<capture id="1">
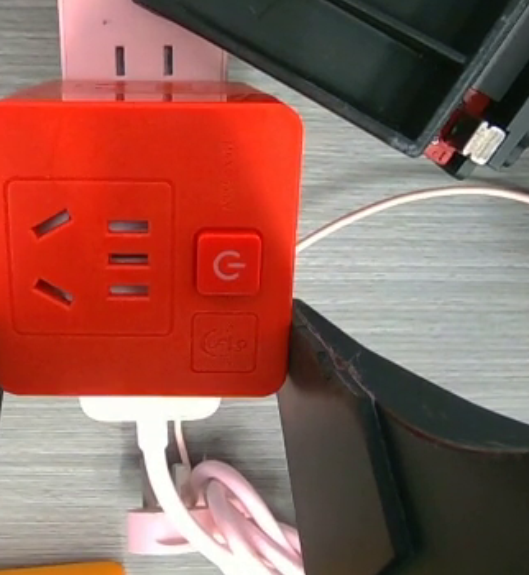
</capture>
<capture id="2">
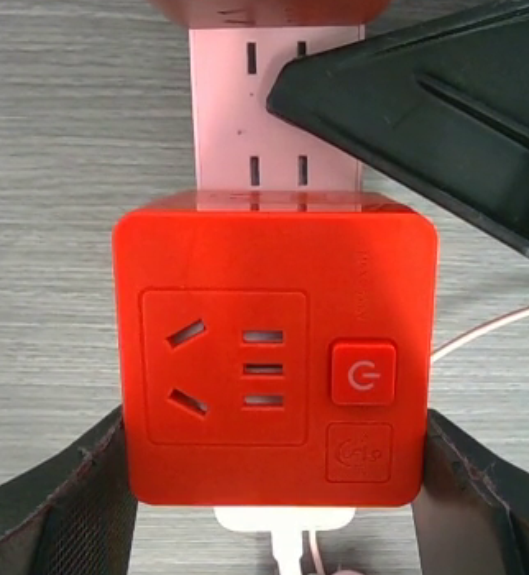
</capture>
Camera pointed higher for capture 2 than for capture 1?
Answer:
Yes
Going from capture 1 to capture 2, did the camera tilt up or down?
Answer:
Up
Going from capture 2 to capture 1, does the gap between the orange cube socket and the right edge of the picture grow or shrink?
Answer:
Grow
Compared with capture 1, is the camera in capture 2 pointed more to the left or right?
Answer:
Left
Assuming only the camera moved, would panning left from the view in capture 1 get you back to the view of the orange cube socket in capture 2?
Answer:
Yes
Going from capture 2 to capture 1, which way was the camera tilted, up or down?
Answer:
Down
